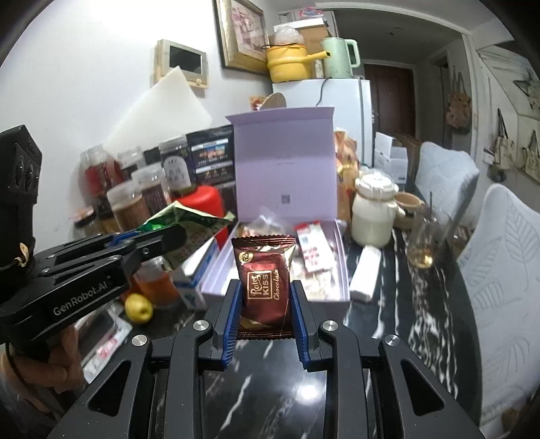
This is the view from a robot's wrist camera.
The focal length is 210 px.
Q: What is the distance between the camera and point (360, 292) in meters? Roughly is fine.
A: Depth: 0.31 metres.
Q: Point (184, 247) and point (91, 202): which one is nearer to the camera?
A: I'd say point (184, 247).
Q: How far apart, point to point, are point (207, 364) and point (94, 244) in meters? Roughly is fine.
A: Somewhere around 0.13 metres.
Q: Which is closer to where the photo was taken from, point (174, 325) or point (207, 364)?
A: Going with point (207, 364).
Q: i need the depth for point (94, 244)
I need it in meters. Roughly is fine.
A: I'd estimate 0.12 metres.
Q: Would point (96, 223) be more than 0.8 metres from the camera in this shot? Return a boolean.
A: False
